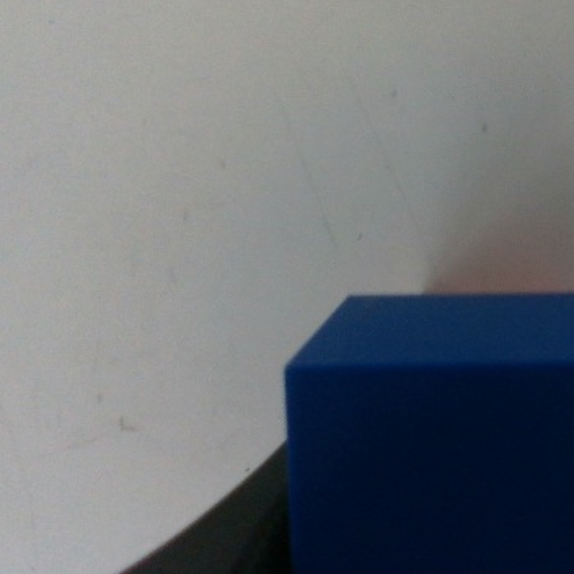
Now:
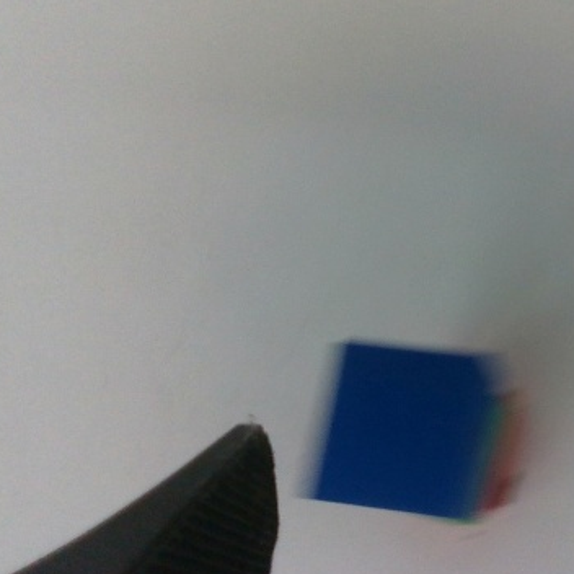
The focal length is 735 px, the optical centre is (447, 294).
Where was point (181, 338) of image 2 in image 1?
[8, 257]
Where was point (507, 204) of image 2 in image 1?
out of view
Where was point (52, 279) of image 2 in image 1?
out of view
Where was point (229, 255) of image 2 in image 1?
[55, 97]
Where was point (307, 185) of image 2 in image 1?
out of view
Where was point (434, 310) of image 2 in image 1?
[437, 147]
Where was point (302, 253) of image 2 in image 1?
[188, 76]
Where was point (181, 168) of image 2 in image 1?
out of view
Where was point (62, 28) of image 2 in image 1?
out of view
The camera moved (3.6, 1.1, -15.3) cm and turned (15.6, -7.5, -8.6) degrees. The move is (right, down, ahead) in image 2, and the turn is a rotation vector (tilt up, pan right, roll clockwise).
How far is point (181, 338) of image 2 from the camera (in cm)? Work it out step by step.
Same point in image 1: (8, 257)
Lens distortion: small
Corrected for the turn = (8, 257) rotated by (-15.6, 7.5, 8.6) degrees = (121, 399)
Shift in y = 399 − 338 = 61 px
Pixels from centre = 399 − 294 = 105 px
Depth = (focal length × move down − pixels from centre × move ahead) / shift = (735 × 1.1 − 105 × (-15.3)) / 61 = (808.5 − (-1606.5)) / 61 = 2415 / 61 = 39.6 cm
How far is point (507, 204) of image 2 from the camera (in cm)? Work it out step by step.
Same point in image 1: out of view, so can't triangulate
Estimated depth ≈ 40.0 cm
